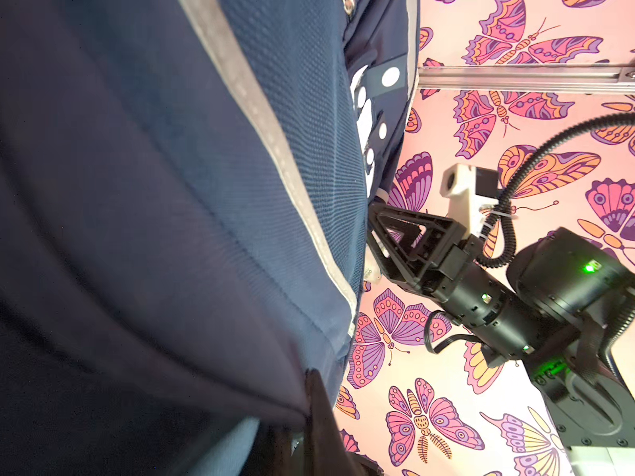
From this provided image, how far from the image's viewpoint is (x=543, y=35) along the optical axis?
1.719 ft

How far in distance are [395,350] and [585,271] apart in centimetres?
52.3

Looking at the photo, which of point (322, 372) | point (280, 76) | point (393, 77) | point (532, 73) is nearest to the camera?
point (280, 76)

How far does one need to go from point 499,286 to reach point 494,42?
53.6 centimetres

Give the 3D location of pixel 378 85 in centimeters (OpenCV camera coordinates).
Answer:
(4.4, -10.6, 19.9)

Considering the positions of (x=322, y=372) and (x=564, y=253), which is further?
(x=564, y=253)

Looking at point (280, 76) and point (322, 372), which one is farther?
point (322, 372)

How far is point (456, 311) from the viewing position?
273 mm

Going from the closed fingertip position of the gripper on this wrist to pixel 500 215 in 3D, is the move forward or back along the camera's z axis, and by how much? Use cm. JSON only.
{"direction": "forward", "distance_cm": 18.3}

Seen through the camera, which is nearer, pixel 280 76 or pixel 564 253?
pixel 280 76

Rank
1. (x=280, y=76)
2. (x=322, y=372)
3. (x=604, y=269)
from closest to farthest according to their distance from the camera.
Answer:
(x=280, y=76)
(x=322, y=372)
(x=604, y=269)

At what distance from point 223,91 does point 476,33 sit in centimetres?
69.7

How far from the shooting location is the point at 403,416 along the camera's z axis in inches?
26.88

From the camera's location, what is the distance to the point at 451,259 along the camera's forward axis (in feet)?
0.816

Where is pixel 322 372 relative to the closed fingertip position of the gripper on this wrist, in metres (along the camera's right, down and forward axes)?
(0.010, 0.021, 0.057)

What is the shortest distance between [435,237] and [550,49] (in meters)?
0.573

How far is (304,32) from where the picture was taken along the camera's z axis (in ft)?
0.213

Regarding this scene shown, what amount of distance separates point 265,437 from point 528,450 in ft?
2.533

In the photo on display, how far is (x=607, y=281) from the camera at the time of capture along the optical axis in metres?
0.234

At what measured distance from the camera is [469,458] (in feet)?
2.055

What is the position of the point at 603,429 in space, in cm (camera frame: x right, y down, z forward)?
(22.4, 14.1, 23.2)

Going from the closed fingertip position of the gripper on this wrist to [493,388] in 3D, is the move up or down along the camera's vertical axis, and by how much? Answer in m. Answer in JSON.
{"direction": "down", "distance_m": 0.257}

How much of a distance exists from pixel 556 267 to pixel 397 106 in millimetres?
193

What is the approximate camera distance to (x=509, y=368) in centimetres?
61.0

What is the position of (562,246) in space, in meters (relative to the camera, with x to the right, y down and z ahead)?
(0.213, 0.006, 0.250)

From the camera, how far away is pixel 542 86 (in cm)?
61.0

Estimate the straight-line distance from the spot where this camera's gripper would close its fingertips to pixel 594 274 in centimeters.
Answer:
27.2
